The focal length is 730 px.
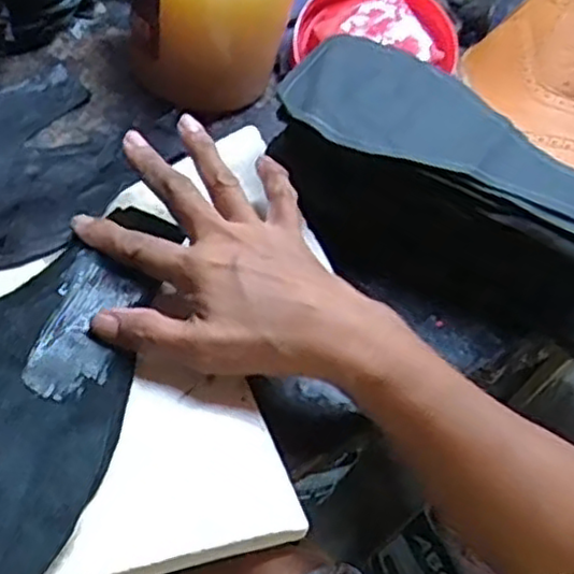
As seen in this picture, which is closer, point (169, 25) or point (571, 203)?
point (571, 203)

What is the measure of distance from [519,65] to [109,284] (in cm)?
39.6

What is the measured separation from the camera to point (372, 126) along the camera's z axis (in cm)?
43.5

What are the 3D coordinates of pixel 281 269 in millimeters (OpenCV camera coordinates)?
(-4, -8, 366)

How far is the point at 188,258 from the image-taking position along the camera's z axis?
369mm

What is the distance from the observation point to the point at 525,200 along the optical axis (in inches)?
17.07

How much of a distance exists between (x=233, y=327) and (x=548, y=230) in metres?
0.20

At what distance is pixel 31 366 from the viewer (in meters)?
0.33

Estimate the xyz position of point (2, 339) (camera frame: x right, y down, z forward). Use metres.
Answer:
(-0.137, 0.025, 0.336)

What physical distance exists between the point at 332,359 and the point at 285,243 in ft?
0.25

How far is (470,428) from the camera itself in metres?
0.36

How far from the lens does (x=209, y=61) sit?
53.8cm

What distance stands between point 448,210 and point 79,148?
0.24 m

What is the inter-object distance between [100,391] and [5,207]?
15.7cm

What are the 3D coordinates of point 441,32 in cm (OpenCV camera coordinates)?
(11.6, -19.4, 60.6)

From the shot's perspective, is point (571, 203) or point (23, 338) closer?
point (23, 338)

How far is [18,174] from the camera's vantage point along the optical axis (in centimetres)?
45.4

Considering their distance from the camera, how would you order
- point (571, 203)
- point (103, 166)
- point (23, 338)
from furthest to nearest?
point (103, 166) → point (571, 203) → point (23, 338)

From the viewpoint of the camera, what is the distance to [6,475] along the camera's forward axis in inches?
11.64

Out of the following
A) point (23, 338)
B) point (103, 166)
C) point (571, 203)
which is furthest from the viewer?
point (103, 166)

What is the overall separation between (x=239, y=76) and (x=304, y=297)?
0.27 metres

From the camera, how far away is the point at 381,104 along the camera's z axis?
451mm
